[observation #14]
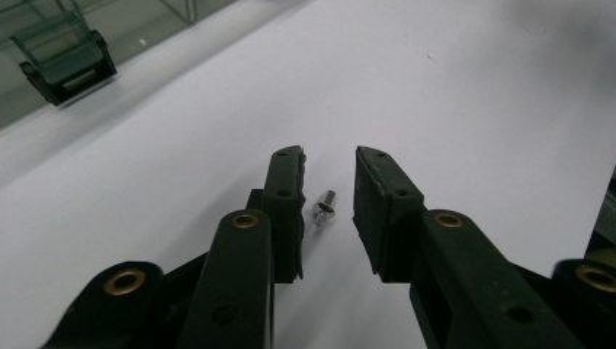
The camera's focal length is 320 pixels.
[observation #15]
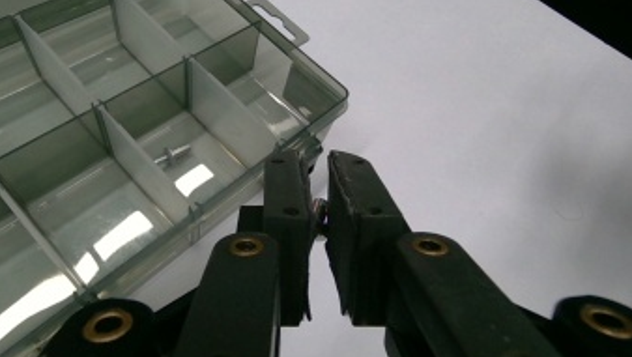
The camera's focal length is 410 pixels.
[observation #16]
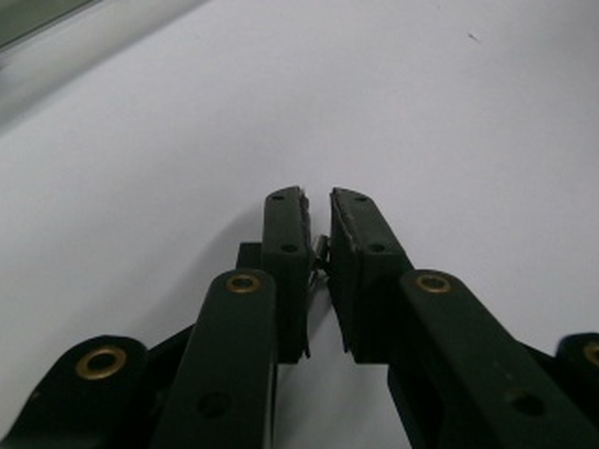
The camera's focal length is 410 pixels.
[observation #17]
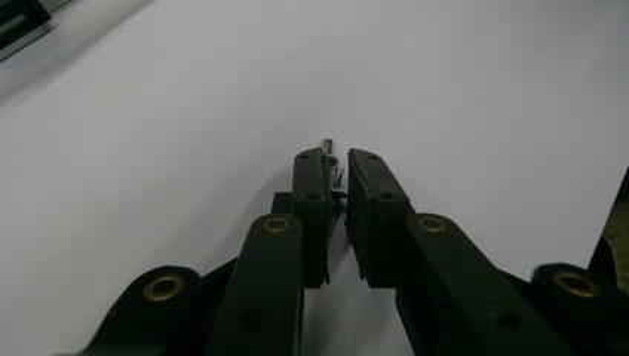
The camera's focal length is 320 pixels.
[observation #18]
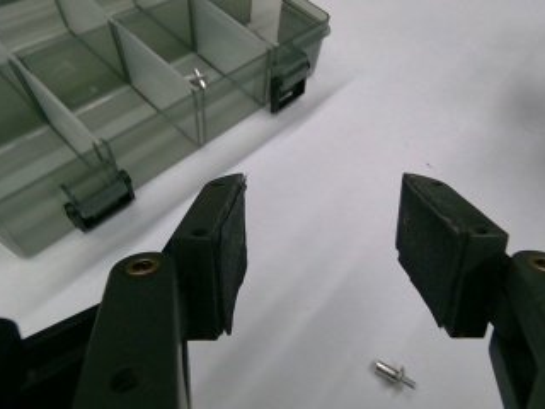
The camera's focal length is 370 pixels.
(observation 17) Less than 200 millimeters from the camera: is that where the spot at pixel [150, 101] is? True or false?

true

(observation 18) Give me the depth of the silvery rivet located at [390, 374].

approx. 148 millimeters

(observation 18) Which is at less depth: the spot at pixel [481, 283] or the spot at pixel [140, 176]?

the spot at pixel [481, 283]

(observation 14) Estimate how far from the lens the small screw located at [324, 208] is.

approx. 130 millimeters

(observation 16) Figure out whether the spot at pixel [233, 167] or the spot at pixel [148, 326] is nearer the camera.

the spot at pixel [148, 326]

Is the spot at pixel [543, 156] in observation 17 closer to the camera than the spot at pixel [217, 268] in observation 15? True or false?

false

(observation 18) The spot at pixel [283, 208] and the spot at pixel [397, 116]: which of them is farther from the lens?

the spot at pixel [397, 116]

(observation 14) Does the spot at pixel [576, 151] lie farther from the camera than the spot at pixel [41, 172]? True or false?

true

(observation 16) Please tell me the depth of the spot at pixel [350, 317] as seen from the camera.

approx. 81 millimeters

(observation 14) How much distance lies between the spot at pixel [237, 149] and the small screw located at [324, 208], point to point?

approx. 45 millimeters

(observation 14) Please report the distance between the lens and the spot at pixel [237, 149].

approx. 135 millimeters

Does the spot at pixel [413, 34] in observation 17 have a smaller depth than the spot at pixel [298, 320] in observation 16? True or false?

false

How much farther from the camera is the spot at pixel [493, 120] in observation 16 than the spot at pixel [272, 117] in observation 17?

24 millimeters

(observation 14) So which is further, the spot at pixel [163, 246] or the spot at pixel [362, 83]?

the spot at pixel [362, 83]

